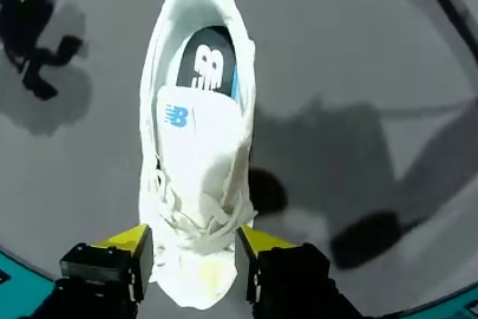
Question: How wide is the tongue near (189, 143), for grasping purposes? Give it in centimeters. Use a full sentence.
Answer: The width of the tongue near (189, 143) is 5.4 cm.

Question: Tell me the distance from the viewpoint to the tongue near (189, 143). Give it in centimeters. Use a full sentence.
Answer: The tongue near (189, 143) sits 17.9 cm from the camera.

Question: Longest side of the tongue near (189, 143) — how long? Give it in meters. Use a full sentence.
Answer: Physically, the tongue near (189, 143) is about 0.099 m in length.

